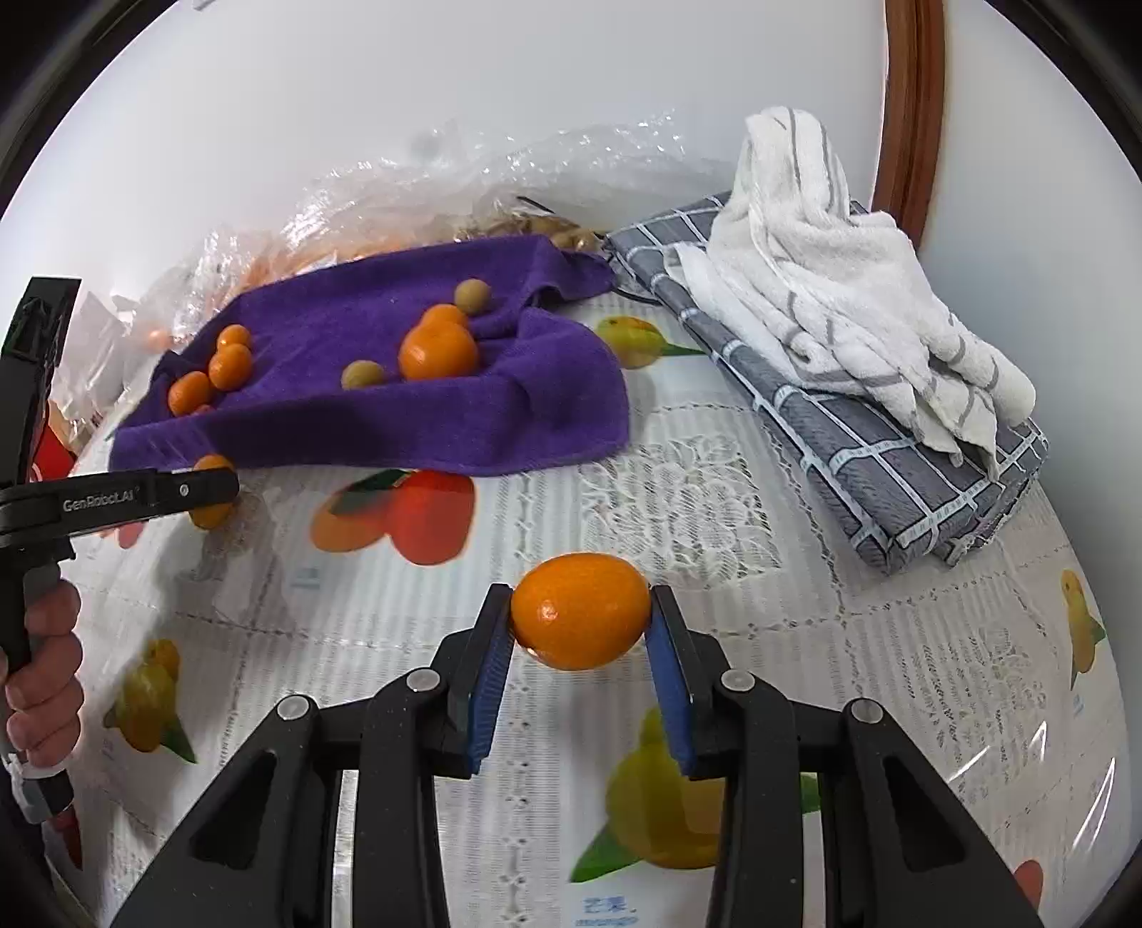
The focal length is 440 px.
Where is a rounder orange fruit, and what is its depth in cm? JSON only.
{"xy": [580, 610], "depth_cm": 10.1}
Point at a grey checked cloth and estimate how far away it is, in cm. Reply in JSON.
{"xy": [901, 500], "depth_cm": 14.2}
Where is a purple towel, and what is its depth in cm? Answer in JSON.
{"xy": [544, 400], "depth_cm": 18.7}
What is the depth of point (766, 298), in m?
0.207
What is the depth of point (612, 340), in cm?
26.5
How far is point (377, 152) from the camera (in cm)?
31.9
